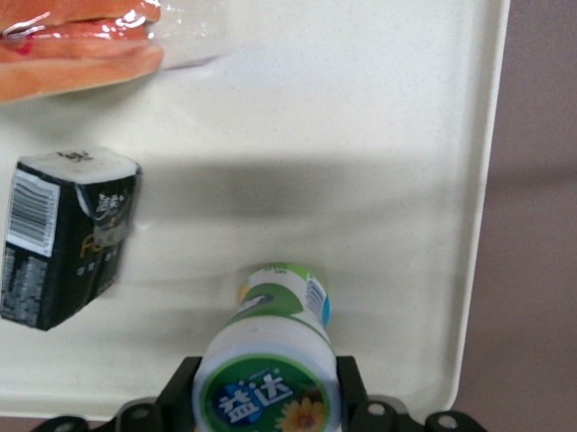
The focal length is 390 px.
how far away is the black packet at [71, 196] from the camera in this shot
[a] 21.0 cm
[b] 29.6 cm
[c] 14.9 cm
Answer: [c] 14.9 cm
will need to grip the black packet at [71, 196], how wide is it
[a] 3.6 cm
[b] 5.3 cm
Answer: [b] 5.3 cm
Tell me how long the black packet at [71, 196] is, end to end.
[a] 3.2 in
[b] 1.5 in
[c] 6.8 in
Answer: [a] 3.2 in
